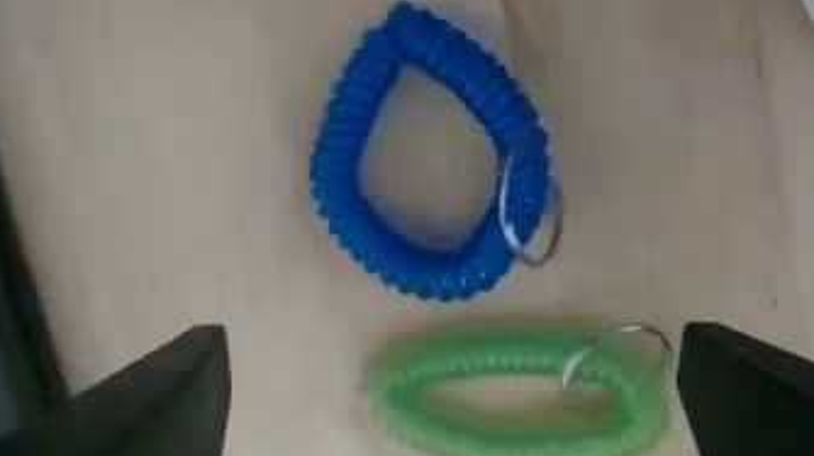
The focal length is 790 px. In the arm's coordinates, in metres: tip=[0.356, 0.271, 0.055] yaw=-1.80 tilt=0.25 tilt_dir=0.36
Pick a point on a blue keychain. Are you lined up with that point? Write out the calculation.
Blue keychain: pixel (427, 186)
Going straight down, the gripper lands at: (459, 279)
Error right in the image ≈ -0.006 m
Error up in the image ≈ 0.018 m
Image right, in the arm's axes = (cos(yaw), sin(yaw)) = (cos(-1.80), sin(-1.80)) = (-0.227, -0.974)
Image up, in the arm's axes = (-sin(yaw), cos(yaw)) = (0.974, -0.227)
Move = error right × image right + error up × image up = -0.006 × (-0.227, -0.974) + 0.018 × (0.974, -0.227) = (0.019, 0.002) m
Goal = tip + move = (0.356, 0.271) + (0.019, 0.002) = (0.375, 0.273) m
Length of the move = √(0.019² + 0.002²) = 0.019 m
Lined up (within 0.02 m)? 0.019 < 0.02, so yes
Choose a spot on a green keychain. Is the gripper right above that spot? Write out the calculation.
Green keychain: pixel (517, 403)
Going straight down, the gripper lands at: (459, 279)
Error right in the image ≈ 0.012 m
Error up in the image ≈ -0.026 m
Image right, in the arm's axes = (cos(yaw), sin(yaw)) = (cos(-1.80), sin(-1.80)) = (-0.227, -0.974)
Image up, in the arm's axes = (-sin(yaw), cos(yaw)) = (0.974, -0.227)
Move = error right × image right + error up × image up = 0.012 × (-0.227, -0.974) + (-0.026) × (0.974, -0.227) = (-0.028, -0.006) m
Goal = tip + move = (0.356, 0.271) + (-0.028, -0.006) = (0.328, 0.265) m
Length of the move = √((-0.028)² + (-0.006)²) = 0.029 m
Lined up (within 0.02 m)? 0.029 ≥ 0.02, so no
